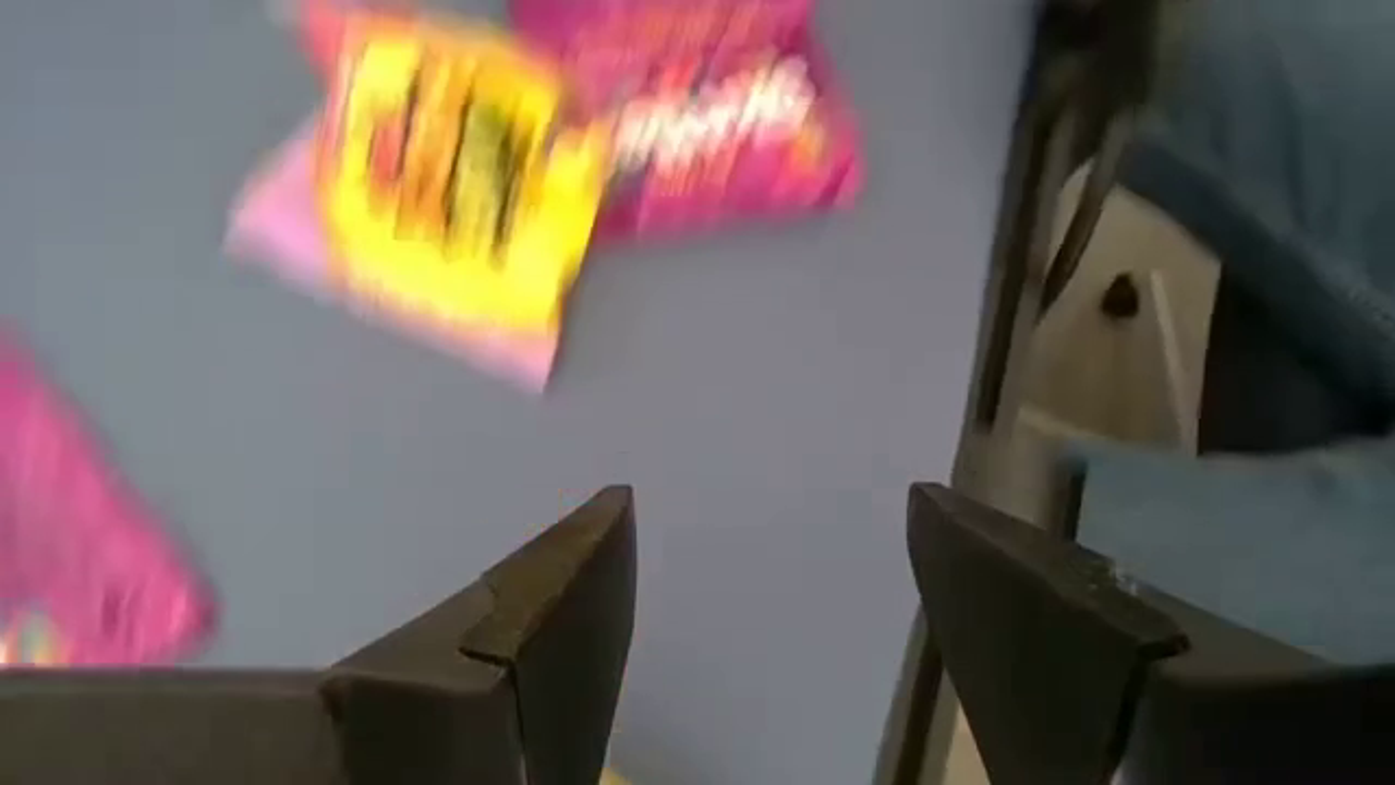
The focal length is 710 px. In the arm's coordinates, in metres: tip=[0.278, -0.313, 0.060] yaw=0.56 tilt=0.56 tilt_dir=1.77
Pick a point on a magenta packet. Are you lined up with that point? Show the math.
Magenta packet: at (700, 73)
Where the gripper would land: (691, 522)
Gap right in the picture ≈ 0.001 m
Gap up in the picture ≈ 0.113 m
Picture right, in the arm's axes = (cos(yaw), sin(yaw)) = (cos(0.56), sin(0.56)) = (0.847, 0.531)
Picture up, in the arm's axes = (-sin(yaw), cos(yaw)) = (-0.531, 0.847)
Move = gap right × picture right + gap up × picture up = 0.001 × (0.847, 0.531) + 0.113 × (-0.531, 0.847) = (-0.059, 0.096) m
Target = tip + move = (0.278, -0.313) + (-0.059, 0.096) = (0.219, -0.217) m
Length of the move = √((-0.059)² + 0.096²) = 0.113 m
Lined up (within 0.02 m)? 0.113 ≥ 0.02, so no
